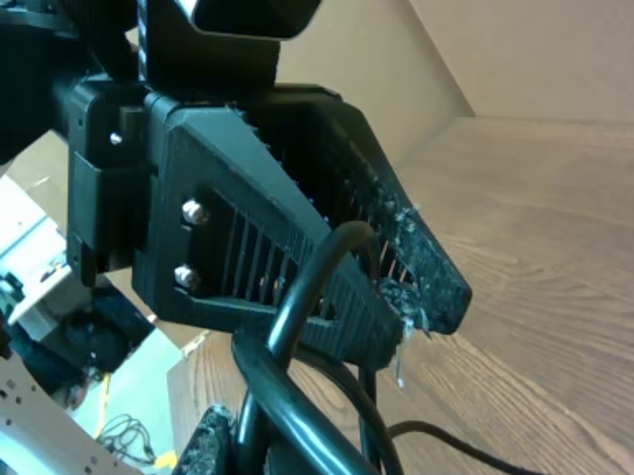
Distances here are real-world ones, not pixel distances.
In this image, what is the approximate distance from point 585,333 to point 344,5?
746 mm

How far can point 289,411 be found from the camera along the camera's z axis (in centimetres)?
7.1

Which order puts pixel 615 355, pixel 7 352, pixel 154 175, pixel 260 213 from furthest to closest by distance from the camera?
pixel 615 355
pixel 7 352
pixel 154 175
pixel 260 213

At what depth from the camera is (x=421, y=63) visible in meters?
1.104

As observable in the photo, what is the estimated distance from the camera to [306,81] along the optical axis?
3.448 ft

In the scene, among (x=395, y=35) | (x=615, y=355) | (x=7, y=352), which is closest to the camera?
(x=7, y=352)

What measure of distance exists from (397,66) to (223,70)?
3.244ft

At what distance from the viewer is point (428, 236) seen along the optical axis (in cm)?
15.0

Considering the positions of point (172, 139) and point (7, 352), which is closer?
point (172, 139)

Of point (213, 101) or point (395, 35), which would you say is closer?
point (213, 101)

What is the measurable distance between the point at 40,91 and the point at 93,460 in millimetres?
375

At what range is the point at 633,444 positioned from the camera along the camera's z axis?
0.447m

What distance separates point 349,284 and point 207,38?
0.286 feet

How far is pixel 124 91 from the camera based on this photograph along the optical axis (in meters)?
0.147

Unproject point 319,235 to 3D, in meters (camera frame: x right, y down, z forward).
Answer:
(0.000, -0.001, 0.131)

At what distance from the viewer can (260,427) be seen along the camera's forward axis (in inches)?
2.96

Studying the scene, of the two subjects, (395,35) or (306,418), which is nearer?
(306,418)

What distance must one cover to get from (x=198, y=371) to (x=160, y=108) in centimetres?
92.7

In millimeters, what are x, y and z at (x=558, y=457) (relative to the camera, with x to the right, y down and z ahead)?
(202, 186, 471)

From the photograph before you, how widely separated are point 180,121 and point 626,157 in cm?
73.5

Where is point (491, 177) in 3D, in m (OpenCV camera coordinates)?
(0.275, -0.096, 0.890)

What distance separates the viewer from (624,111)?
77.0 cm

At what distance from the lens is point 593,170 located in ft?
2.449
